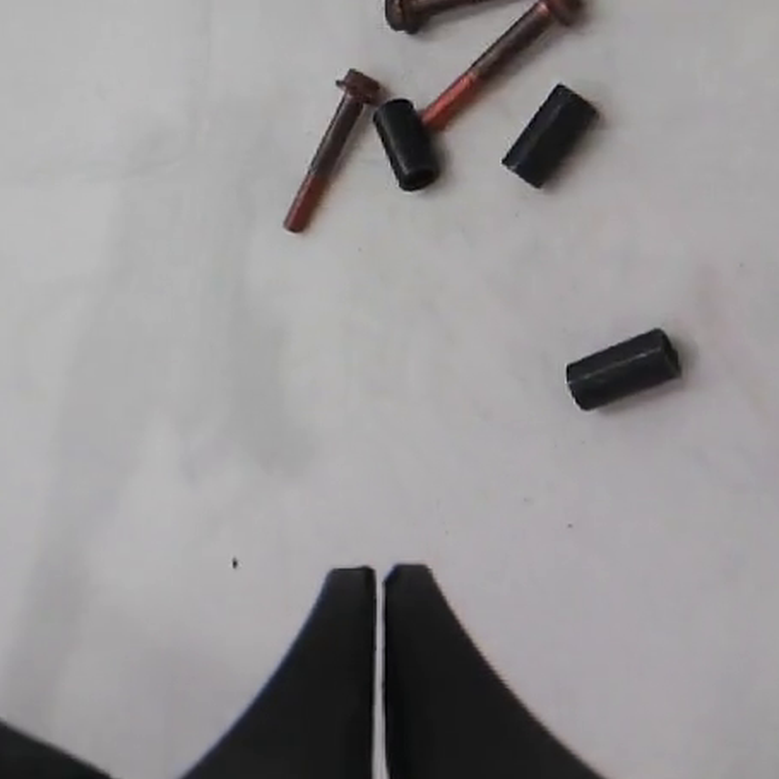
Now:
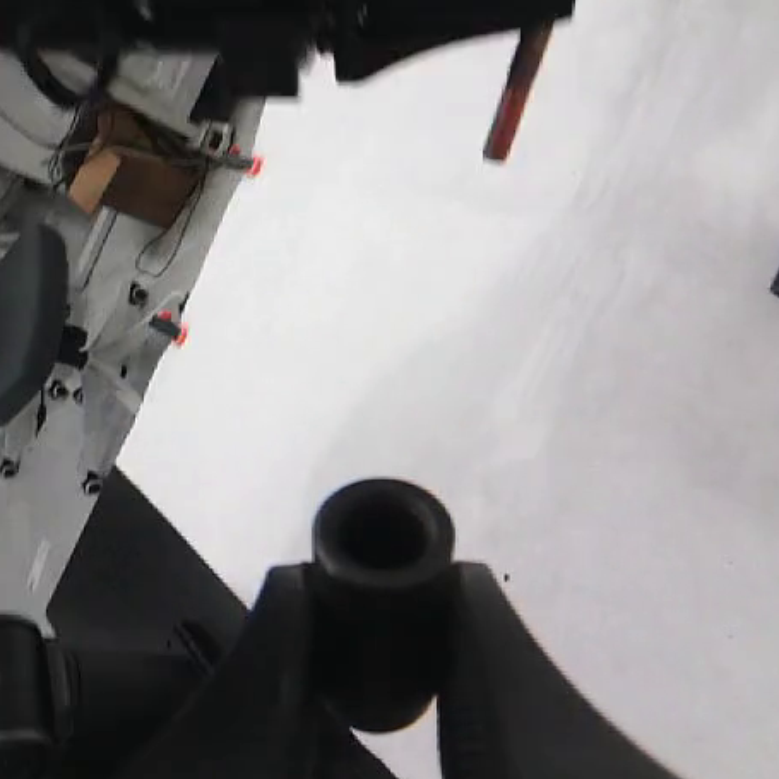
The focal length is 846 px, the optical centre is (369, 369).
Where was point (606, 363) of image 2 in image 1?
[266, 305]
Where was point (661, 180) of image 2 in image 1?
[258, 103]
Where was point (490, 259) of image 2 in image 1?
[122, 233]
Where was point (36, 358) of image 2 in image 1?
out of view
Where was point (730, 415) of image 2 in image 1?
[389, 317]
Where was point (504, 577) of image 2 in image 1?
[237, 557]
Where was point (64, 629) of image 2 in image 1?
out of view
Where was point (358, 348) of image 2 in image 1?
[18, 373]
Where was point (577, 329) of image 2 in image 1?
[228, 279]
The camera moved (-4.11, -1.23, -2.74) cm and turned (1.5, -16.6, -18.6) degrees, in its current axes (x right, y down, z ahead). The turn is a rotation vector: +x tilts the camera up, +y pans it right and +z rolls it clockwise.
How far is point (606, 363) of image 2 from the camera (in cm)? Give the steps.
Match in image 1: (266, 305)
Lens distortion: small
Without the rotation = (266, 305) rotated by (-1.5, 16.6, 18.6) degrees = (531, 337)
Disparity in x = 531 − 606 = -75 px
Pixels from centre = 531 − 369 = 162 px
Depth = (focal length × move right − pixels from centre × move ahead) / disparity = (846 × (-4.11) − 162 × (-2.74)) / (-75) = (-3477.06 − (-443.88)) / (-75) = -3033.18 / (-75) = 40.4 cm
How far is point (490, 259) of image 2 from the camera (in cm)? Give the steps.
Match in image 1: (122, 233)
Lens distortion: small
Without the rotation = (122, 233) rotated by (-1.5, 16.6, 18.6) degrees = (420, 229)
Disparity in x = 420 − 490 = -70 px
Pixels from centre = 420 − 369 = 51 px
Depth = (focal length × move right − pixels from centre × move ahead) / disparity = (846 × (-4.11) − 51 × (-2.74)) / (-70) = (-3477.06 − (-139.74)) / (-70) = -3337.32 / (-70) = 47.7 cm
